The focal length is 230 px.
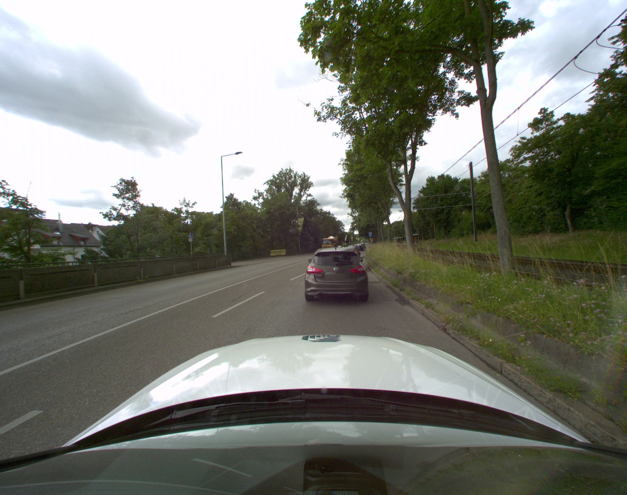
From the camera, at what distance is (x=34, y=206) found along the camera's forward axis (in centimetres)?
1356

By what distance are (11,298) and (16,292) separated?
22 centimetres

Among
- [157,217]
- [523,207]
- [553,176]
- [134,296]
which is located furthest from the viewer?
[157,217]

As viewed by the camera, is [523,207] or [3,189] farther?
[523,207]

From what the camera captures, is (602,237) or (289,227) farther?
(289,227)

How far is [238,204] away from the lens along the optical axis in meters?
39.2

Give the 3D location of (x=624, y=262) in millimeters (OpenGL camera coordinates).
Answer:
(14587, -768, -11152)

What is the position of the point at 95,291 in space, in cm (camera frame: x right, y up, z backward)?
(-820, -166, -864)

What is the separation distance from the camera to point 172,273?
13.3 m

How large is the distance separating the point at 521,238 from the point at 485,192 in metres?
10.1

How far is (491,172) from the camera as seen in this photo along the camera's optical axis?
209 inches

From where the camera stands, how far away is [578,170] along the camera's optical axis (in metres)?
16.6

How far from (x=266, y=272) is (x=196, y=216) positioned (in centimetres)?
2198

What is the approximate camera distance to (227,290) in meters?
8.51

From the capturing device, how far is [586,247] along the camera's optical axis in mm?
14565

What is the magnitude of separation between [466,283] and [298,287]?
235 inches

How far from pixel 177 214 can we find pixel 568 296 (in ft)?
112

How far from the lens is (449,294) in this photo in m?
4.94

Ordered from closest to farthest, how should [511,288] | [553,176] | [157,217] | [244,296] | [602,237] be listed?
1. [511,288]
2. [244,296]
3. [602,237]
4. [553,176]
5. [157,217]

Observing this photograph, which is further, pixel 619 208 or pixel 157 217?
pixel 157 217

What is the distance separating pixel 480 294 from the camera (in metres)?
4.11

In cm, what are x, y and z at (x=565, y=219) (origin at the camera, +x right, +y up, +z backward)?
(1965, 208, -1864)

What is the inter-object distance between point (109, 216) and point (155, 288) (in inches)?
672
